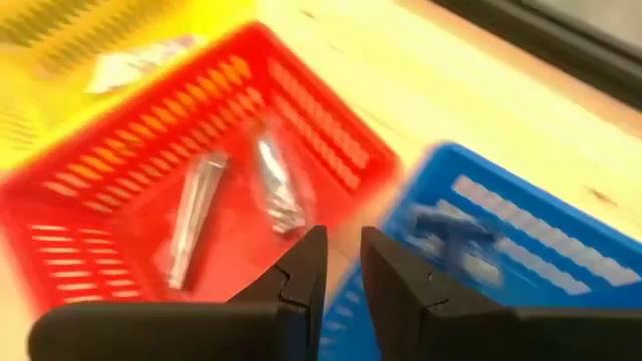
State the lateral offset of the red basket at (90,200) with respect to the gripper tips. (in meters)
0.137 m to the left
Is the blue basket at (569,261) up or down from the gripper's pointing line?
down
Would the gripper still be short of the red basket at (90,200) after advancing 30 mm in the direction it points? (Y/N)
Y
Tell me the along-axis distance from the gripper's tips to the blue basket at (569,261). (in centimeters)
about 2.7 cm
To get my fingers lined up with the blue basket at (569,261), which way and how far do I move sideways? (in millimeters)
101 mm to the right
